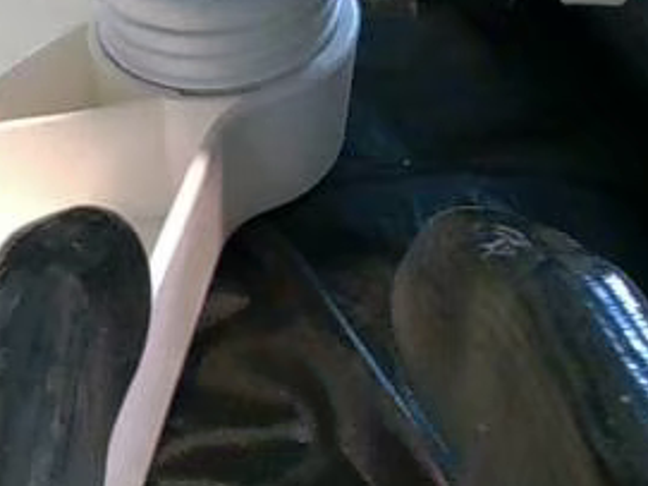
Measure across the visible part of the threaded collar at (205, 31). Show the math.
Physical size ~ 4.7 cm
Edges: (97, 36), (333, 26)
Size in the image = sqrt((333 - 97)**2 + (36 - 26)**2) = 236 px
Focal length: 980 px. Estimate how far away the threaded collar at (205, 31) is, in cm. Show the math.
Depth = focal length * physical size / size in the image = 980 * 4.7 / 236 = 19.5 cm
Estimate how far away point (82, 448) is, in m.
0.069
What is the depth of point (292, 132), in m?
0.191
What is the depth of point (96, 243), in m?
0.087
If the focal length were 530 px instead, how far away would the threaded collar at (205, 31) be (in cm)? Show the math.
Depth = focal length * physical size / size in the image = 530 * 4.7 / 236 = 10.6 cm
